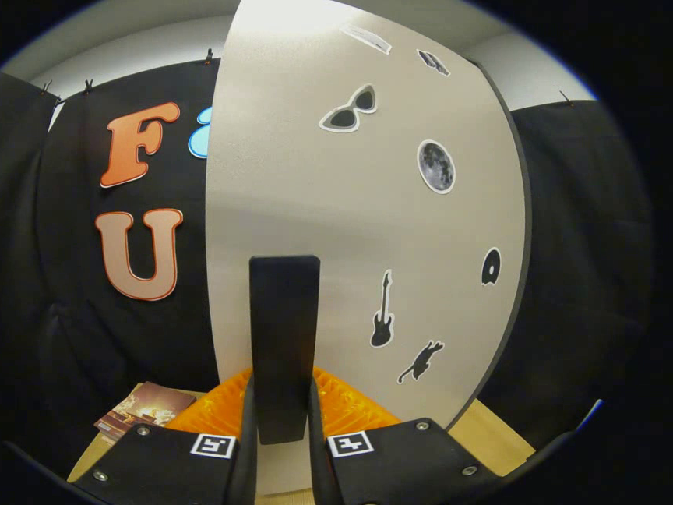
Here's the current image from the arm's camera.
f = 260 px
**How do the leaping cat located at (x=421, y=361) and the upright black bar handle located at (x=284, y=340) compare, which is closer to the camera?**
The upright black bar handle

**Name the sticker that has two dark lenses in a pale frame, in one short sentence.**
It is a sticker of a pair of sunglasses.

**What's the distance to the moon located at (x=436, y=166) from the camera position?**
About 6.4 in

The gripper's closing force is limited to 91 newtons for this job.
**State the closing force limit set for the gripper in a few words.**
91 newtons

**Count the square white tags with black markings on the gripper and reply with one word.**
Two

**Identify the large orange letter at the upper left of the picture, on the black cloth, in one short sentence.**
It is the letter F.

